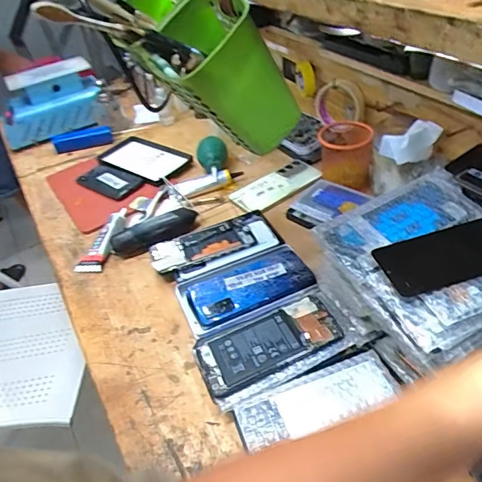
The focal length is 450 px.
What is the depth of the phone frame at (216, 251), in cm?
68.0
